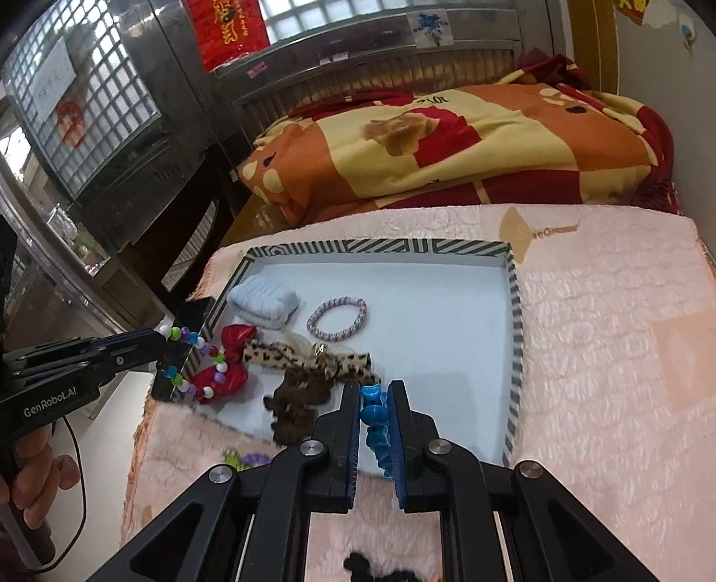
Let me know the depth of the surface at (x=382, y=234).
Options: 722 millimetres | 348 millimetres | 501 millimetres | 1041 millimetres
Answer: 348 millimetres
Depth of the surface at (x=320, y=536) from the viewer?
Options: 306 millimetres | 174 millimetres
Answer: 174 millimetres
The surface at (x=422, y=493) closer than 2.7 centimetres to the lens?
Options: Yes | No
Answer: No
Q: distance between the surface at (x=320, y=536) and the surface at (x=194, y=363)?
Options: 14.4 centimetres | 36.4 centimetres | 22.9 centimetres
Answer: 22.9 centimetres
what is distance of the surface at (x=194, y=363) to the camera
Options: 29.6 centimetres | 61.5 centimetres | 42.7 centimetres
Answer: 29.6 centimetres
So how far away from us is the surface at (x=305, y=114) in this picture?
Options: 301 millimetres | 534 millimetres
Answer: 534 millimetres
